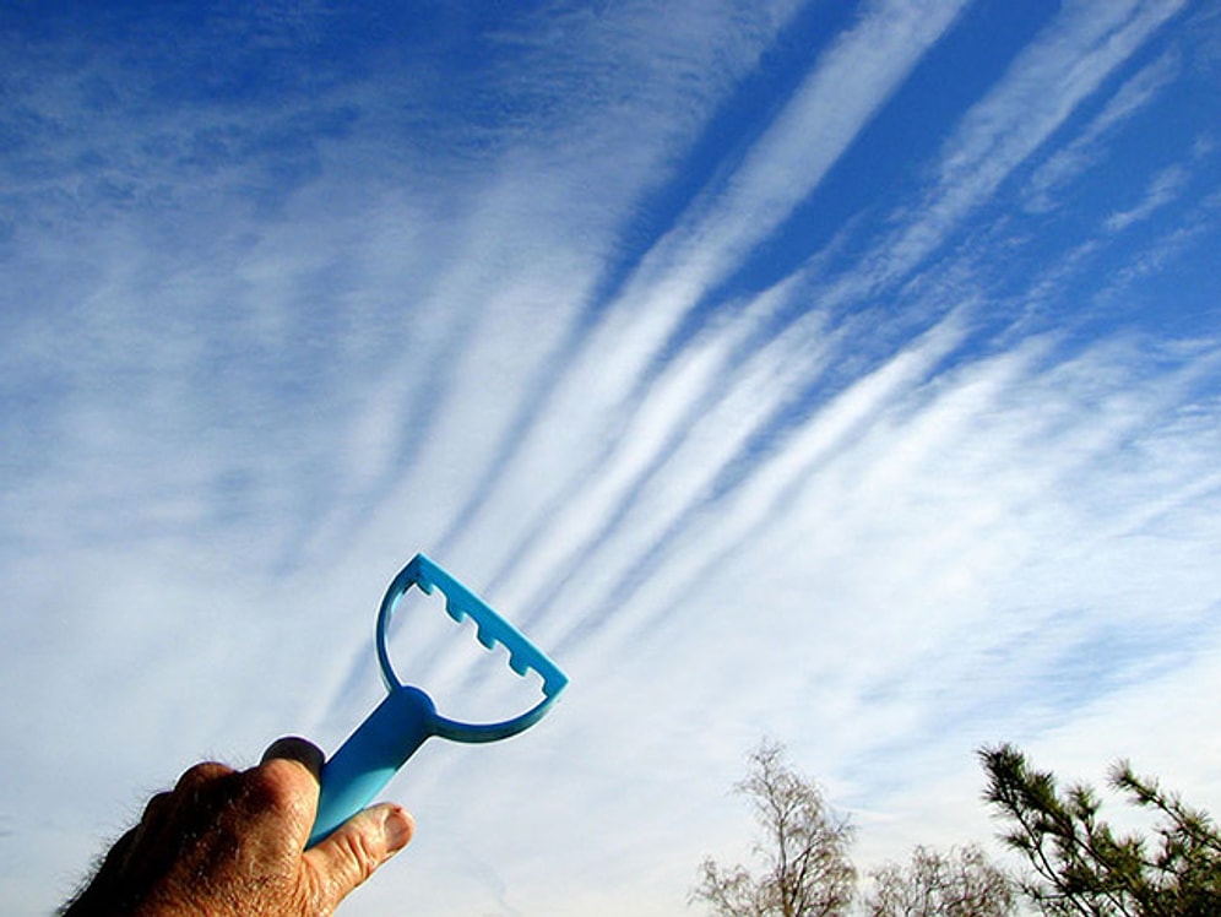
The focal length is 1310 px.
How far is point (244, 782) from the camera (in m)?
0.428
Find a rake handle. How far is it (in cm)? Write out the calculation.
Position in the image: (372, 757)
Opposite edges: (305, 846), (423, 693)
Apparent span = √((423 - 305)² + (846 - 693)²) = 193 px
Actual span ≈ 7.4 cm
Depth = focal length · actual span / apparent span = 1310 · 7.4 / 193 = 50.2 cm
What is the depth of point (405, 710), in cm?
52.8
